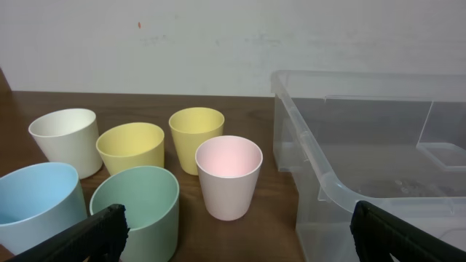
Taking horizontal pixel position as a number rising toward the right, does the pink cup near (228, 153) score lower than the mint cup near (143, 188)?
no
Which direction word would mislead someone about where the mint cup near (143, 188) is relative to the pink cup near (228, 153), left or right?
right
